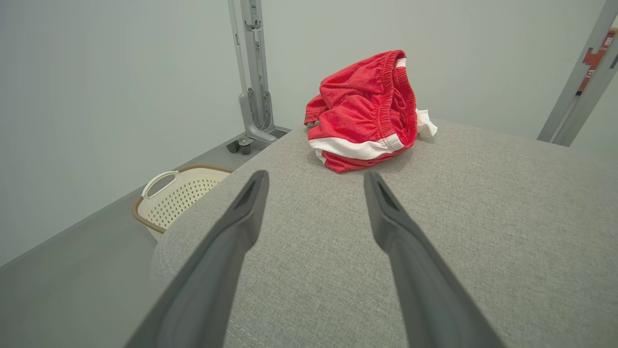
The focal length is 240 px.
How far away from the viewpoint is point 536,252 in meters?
0.21

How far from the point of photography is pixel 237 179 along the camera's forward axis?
1.077 ft

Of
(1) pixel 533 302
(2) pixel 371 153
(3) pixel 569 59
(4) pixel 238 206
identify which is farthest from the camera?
(3) pixel 569 59

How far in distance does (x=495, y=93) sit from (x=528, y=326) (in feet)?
2.23

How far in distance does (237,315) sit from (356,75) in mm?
334

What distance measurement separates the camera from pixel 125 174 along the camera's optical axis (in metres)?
0.68

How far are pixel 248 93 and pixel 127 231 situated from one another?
64.6 cm

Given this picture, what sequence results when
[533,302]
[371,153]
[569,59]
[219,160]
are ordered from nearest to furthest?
[533,302]
[371,153]
[569,59]
[219,160]

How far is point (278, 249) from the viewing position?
0.23m

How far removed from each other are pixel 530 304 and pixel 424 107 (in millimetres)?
682

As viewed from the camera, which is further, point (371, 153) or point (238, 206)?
point (371, 153)

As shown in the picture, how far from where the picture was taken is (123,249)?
2.140 feet

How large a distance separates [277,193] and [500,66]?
70.3cm

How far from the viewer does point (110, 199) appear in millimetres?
666

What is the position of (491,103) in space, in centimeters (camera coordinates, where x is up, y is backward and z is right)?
(18.0, -66.4, 52.3)

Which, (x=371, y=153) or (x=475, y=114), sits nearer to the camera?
(x=371, y=153)

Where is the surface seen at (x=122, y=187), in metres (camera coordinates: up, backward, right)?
(-0.062, -0.684, -0.551)

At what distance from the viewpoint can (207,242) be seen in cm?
6.9

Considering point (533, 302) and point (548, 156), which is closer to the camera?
point (533, 302)

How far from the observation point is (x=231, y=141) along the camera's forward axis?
977 mm

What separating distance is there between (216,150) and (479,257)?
3.092ft

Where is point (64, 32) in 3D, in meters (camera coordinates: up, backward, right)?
(0.296, -0.488, -0.541)

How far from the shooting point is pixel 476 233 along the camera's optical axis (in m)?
0.23
